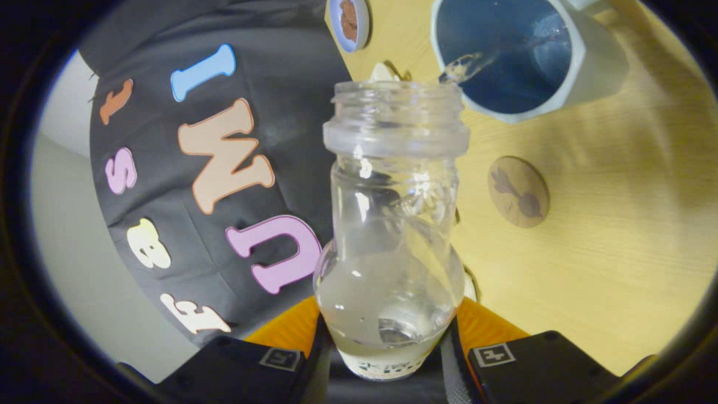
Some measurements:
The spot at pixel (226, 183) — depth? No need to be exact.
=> around 74 cm
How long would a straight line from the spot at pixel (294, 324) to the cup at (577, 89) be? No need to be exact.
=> around 17 cm
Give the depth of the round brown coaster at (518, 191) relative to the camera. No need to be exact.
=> around 22 cm
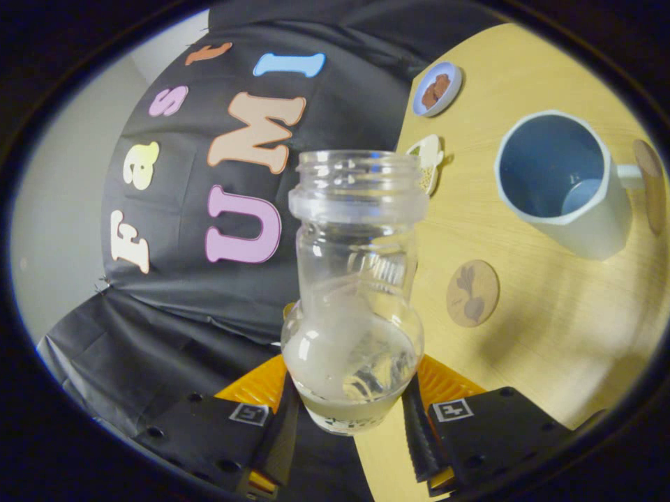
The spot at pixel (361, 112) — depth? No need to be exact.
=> around 67 cm
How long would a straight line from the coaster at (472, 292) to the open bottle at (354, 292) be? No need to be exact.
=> around 23 cm
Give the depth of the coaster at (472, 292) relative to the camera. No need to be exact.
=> around 24 cm
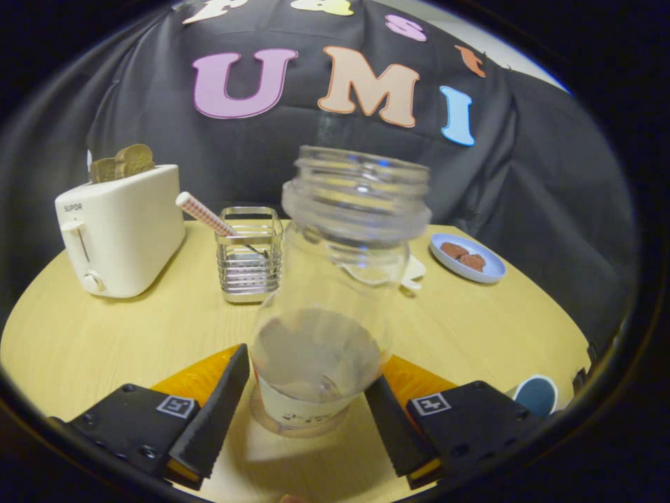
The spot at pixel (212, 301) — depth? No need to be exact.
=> around 25 cm
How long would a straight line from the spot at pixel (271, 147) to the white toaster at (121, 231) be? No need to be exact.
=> around 51 cm
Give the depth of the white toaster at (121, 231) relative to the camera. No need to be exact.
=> around 17 cm
